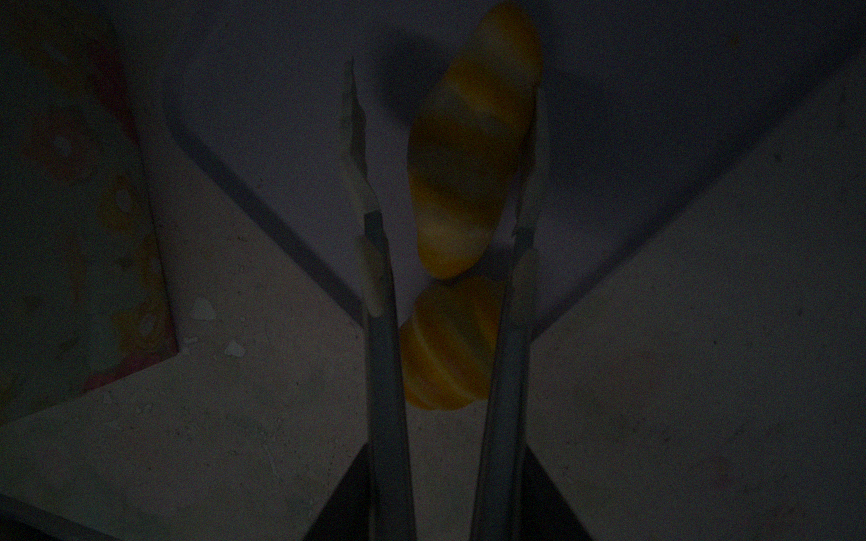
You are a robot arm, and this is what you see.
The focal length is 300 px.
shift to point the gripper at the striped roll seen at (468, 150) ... Right by 0.6 in / up by 3.0 in.
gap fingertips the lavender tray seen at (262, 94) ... 8.3 in.
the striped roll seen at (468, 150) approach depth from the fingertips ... 3.4 in.
